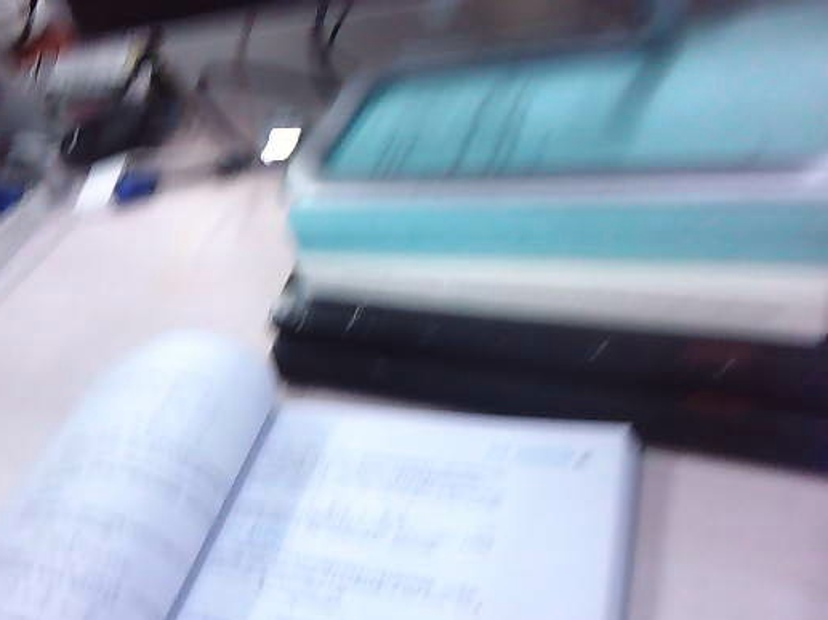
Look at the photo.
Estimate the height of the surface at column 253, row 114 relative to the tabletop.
roughly 1.2 in

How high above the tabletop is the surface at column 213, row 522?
roughly 0.9 in

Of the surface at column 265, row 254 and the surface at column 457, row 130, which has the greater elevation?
the surface at column 457, row 130

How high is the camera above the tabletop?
roughly 11.6 in

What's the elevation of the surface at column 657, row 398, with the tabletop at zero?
roughly 1.0 in

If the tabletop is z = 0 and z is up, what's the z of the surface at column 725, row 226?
roughly 3.5 in

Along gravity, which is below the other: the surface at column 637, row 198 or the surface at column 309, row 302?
the surface at column 309, row 302

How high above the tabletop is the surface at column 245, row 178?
roughly 0.0 in

